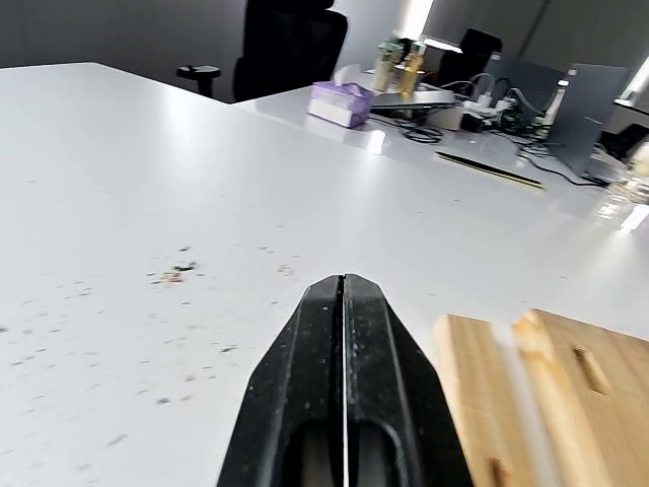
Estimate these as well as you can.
Depth to the surface at (x=601, y=458), please.

approx. 6 in

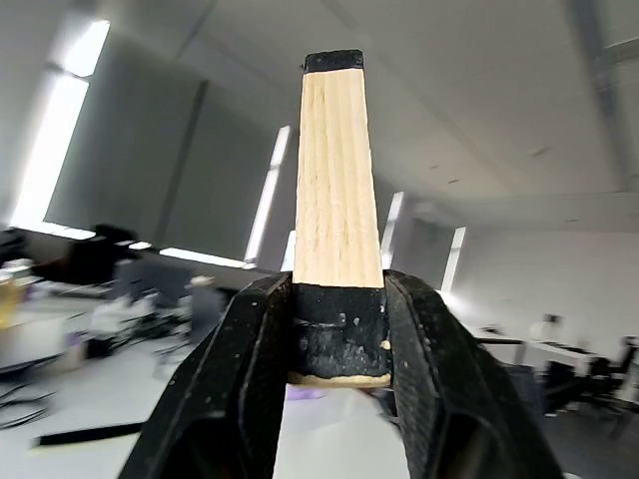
Depth to the surface at (x=125, y=321), please.

approx. 33 in

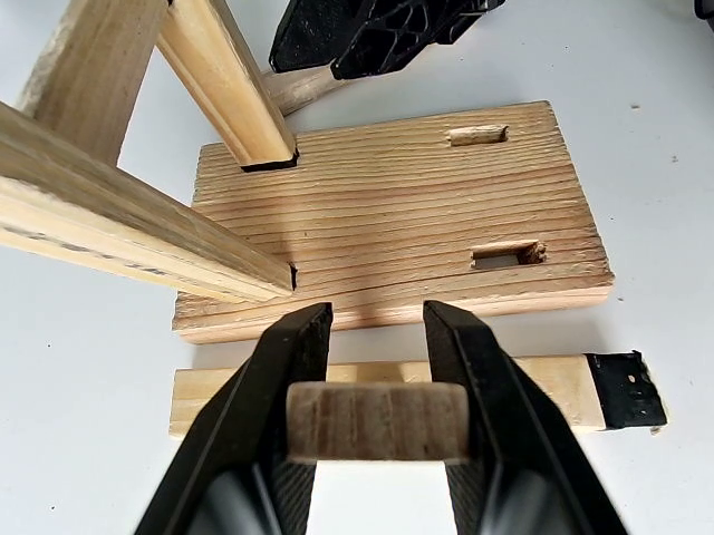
Depth to the surface at (x=230, y=83), please.

approx. 7 in

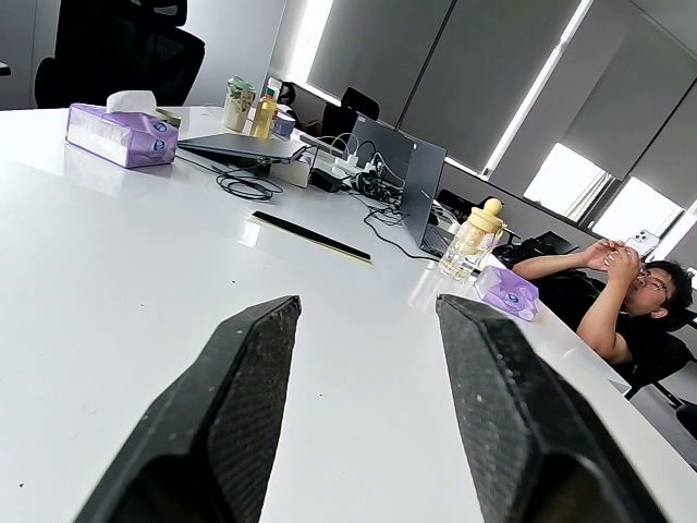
Depth to the surface at (x=83, y=125), please.

approx. 19 in

